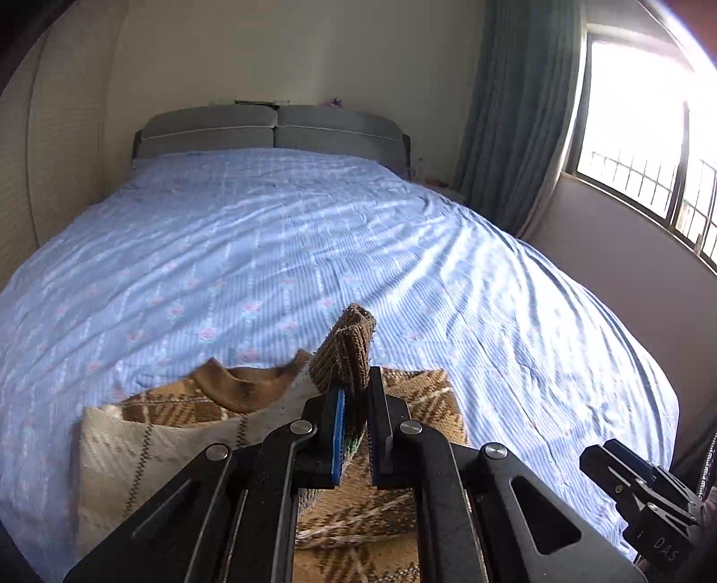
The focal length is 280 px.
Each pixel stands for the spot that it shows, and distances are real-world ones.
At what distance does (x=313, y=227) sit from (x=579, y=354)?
61.5cm

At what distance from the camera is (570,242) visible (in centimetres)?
127.1

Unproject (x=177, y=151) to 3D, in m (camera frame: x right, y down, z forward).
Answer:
(-1.032, -0.891, 1.179)

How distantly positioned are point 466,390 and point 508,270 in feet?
1.463

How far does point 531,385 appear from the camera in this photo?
0.325 metres

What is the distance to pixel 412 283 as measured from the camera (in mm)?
466

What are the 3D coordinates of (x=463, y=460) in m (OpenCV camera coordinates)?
(0.030, 0.043, 0.063)

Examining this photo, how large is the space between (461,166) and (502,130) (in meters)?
0.560

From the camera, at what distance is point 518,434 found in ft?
0.845

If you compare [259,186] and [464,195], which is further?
[464,195]

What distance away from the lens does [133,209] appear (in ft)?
2.086

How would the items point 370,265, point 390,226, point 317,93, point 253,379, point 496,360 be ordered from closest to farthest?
point 253,379, point 496,360, point 370,265, point 390,226, point 317,93

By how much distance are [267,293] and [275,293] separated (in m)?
0.011

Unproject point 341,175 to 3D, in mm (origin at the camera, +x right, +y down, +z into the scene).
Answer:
(-60, -601, 1186)

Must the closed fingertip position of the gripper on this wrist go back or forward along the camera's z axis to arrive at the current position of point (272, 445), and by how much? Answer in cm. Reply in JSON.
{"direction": "back", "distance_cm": 6.5}

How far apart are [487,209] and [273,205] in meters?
1.763

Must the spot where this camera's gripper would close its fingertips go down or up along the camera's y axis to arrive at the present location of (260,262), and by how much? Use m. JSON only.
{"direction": "up", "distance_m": 0.105}

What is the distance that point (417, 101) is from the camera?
1730mm

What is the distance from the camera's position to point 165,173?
0.974 metres

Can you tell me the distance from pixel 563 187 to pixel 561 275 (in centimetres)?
110.1

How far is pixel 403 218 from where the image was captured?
0.803 metres

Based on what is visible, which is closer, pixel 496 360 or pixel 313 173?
pixel 496 360

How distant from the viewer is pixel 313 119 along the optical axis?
1.470 meters

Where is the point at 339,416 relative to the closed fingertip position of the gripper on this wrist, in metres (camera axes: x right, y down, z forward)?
(-0.004, 0.000, -0.049)

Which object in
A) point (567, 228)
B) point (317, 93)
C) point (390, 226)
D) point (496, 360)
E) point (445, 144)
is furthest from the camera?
point (445, 144)

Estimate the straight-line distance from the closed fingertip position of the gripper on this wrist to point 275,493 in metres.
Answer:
0.084

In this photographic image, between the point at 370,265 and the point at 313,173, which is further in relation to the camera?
the point at 313,173
